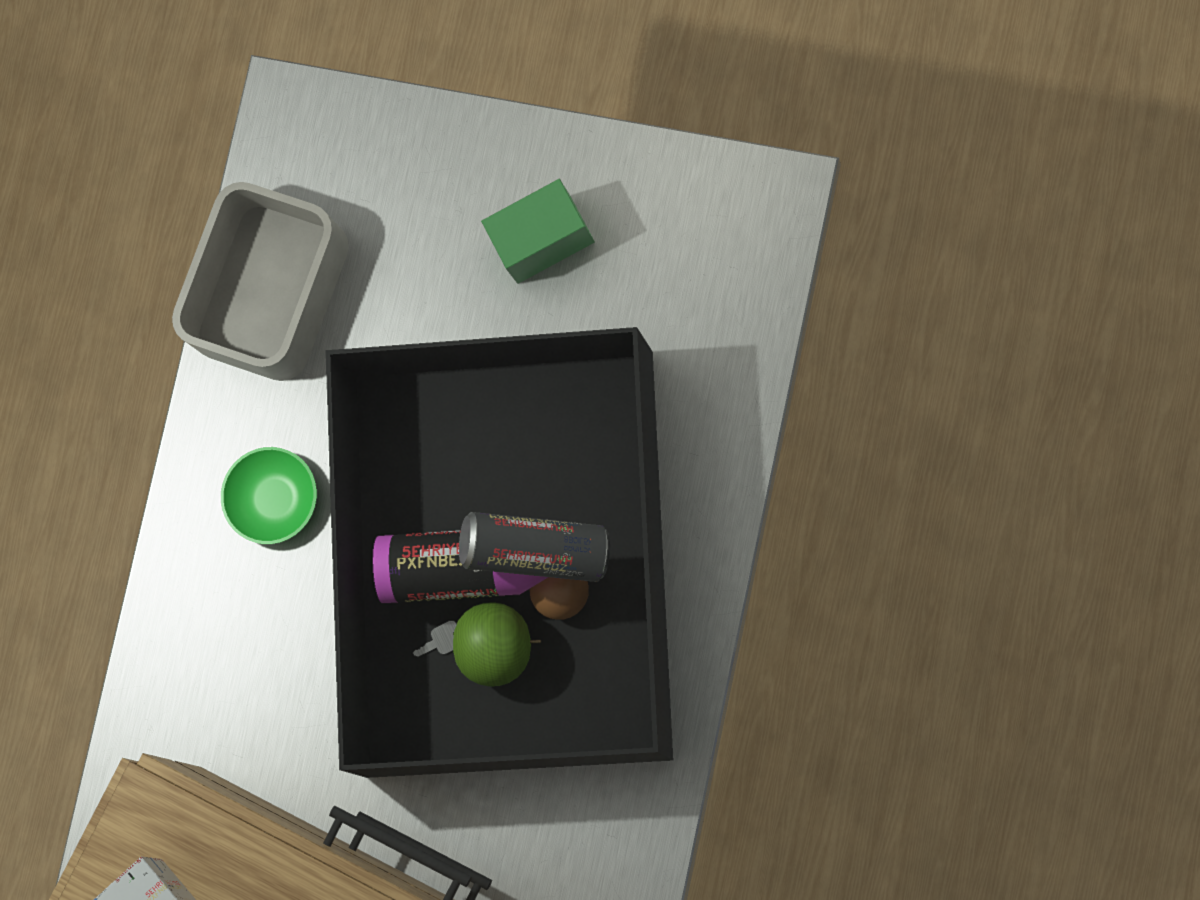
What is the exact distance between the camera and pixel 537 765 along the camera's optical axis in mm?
3002

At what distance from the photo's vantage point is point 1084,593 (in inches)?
152.16

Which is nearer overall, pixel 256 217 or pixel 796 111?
pixel 256 217

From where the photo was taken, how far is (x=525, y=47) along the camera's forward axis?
407.8 centimetres

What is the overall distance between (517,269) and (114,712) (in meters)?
0.59

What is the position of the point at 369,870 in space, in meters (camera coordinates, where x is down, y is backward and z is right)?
(0.379, -2.844, -0.208)

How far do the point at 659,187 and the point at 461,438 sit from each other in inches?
12.42

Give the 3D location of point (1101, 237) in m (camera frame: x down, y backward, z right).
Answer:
(-0.265, -3.933, 0.625)

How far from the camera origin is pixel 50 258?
412.2 centimetres

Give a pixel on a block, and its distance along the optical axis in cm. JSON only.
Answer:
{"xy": [537, 231], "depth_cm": 305.2}

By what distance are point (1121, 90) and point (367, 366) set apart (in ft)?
4.27

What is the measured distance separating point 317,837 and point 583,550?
362 millimetres

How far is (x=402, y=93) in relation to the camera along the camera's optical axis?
3167 millimetres

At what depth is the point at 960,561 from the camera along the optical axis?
3.89 metres

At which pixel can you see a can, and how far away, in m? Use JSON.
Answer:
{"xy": [534, 547], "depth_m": 2.914}

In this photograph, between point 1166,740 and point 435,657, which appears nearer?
point 435,657

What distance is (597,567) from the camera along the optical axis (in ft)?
9.62

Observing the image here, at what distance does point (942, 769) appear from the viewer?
3854 millimetres
